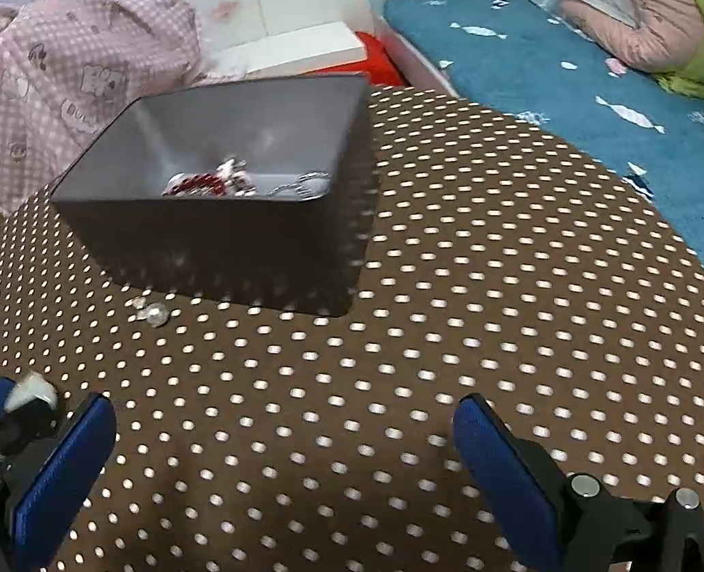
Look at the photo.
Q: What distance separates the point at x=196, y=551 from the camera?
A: Around 12.6 cm.
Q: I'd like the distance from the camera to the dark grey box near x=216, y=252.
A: 16.4 cm, roughly.
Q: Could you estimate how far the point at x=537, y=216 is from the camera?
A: Looks like 20.5 cm.
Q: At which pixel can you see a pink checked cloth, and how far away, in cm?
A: x=46, y=74, 55.5 cm
